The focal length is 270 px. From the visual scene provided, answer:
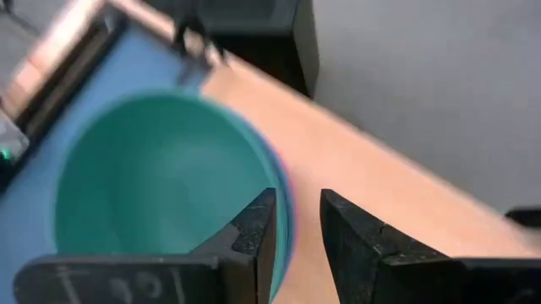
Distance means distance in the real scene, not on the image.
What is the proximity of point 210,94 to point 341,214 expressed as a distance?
24.4cm

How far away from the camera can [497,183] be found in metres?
1.055

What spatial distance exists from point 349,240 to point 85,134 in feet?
0.670

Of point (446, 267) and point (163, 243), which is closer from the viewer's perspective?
point (446, 267)

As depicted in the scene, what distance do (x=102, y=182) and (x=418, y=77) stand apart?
129.4 cm

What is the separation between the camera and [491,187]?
1058 millimetres

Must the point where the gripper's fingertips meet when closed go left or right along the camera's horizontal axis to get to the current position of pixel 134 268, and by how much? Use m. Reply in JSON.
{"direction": "left", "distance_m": 0.028}

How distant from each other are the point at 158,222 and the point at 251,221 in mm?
181

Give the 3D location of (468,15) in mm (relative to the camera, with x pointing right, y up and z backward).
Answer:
(870, 609, -1197)

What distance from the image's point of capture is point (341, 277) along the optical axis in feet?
0.269

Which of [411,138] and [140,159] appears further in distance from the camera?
[411,138]

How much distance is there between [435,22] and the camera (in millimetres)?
1220

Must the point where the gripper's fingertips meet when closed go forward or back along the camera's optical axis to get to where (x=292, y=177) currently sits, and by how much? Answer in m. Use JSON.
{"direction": "forward", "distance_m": 0.145}

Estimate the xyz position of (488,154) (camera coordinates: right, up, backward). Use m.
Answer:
(0.864, -0.006, -1.082)

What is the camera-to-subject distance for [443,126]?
1133mm

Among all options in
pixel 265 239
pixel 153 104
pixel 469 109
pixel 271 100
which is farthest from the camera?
pixel 469 109

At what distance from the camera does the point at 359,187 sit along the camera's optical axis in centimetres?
24.1

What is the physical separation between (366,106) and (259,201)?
1.222 m

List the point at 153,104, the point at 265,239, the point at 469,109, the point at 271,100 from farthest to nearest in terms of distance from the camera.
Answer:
the point at 469,109 → the point at 271,100 → the point at 153,104 → the point at 265,239

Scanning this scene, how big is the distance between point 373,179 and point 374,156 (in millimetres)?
20

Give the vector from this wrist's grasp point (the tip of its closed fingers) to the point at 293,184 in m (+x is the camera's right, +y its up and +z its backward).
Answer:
(0.010, -0.010, -0.143)

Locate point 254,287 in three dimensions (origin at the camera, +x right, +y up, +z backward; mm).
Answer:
(-4, -29, -60)

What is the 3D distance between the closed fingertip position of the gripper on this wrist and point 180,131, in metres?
0.139

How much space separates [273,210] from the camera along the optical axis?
0.086 meters

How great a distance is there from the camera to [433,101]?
115.7 centimetres

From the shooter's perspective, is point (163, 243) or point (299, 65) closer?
point (163, 243)

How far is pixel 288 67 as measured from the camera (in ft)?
2.897
